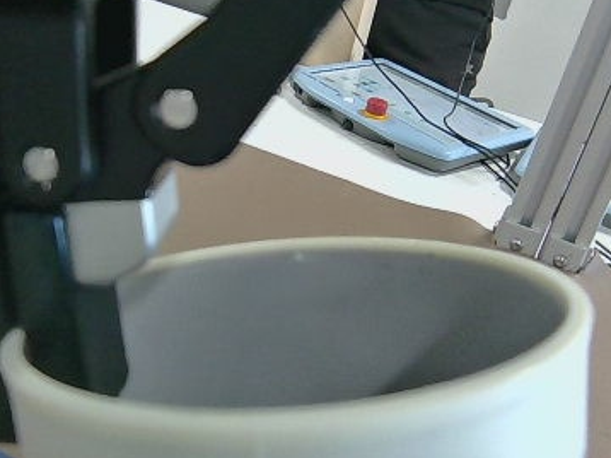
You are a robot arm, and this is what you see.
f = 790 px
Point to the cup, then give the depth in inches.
330,446, 3.1 in
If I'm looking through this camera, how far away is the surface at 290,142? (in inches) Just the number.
38.8
